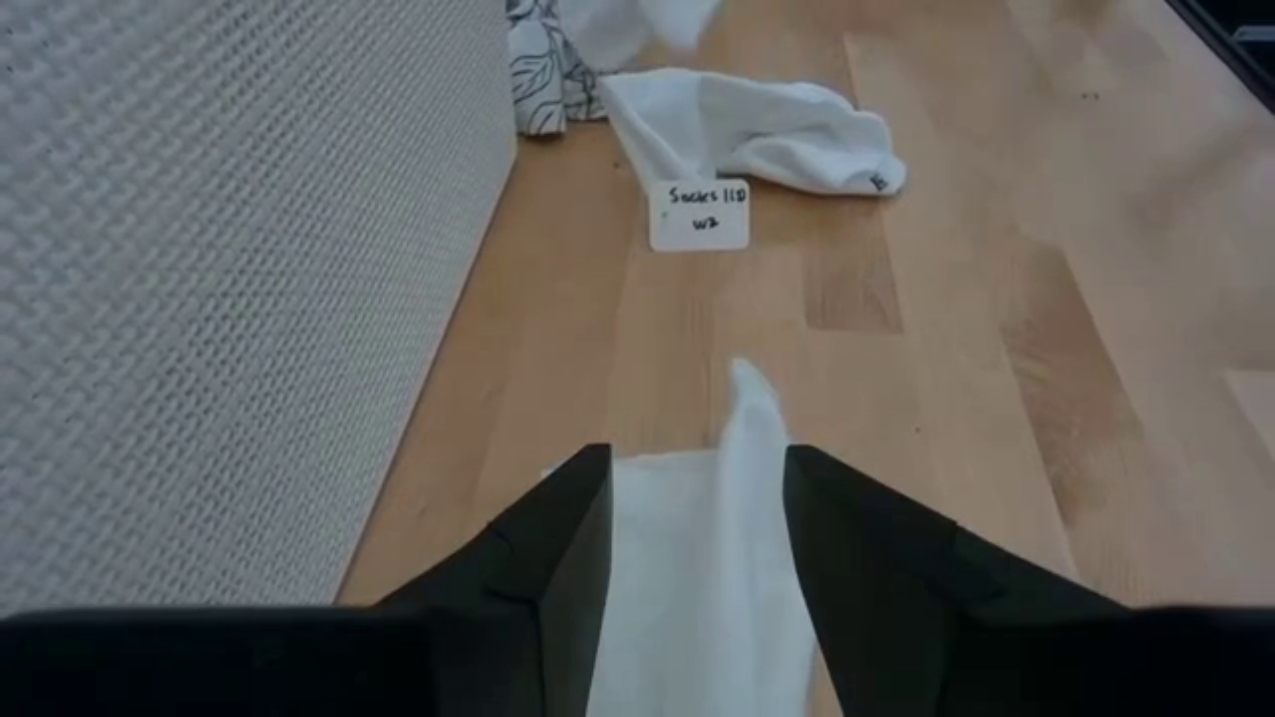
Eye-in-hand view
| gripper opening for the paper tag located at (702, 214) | 1.3 in |
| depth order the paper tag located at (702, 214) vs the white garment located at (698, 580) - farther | The paper tag |
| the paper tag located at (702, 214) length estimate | 1.9 in |
